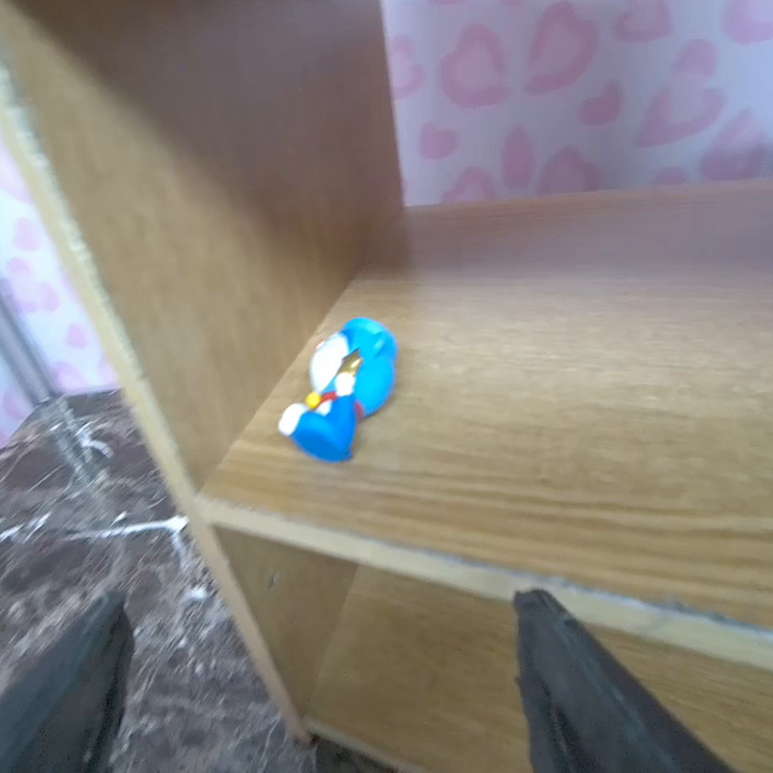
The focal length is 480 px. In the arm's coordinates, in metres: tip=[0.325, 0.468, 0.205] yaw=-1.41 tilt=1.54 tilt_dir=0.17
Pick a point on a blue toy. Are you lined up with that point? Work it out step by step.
Blue toy: at (345, 389)
Spot straight below the gripper: (345, 679)
Offset right in the picture ≈ 0.008 m
Offset up in the picture ≈ 0.064 m
Picture right, in the arm's axes = (cos(yaw), sin(yaw)) = (cos(-1.41), sin(-1.41)) = (0.160, -0.987)
Picture up, in the arm's axes = (-sin(yaw), cos(yaw)) = (0.987, 0.160)
Move = offset right · picture right + offset up · picture up = 0.008 · (0.160, -0.987) + 0.064 · (0.987, 0.160) = (0.064, 0.002) m
Goal = tip + move = (0.325, 0.468) + (0.064, 0.002) = (0.389, 0.470) m
Distance to move = √(0.064² + 0.002²) = 0.064 m
Lined up (within 0.02 m)? 0.064 ≥ 0.02, so no
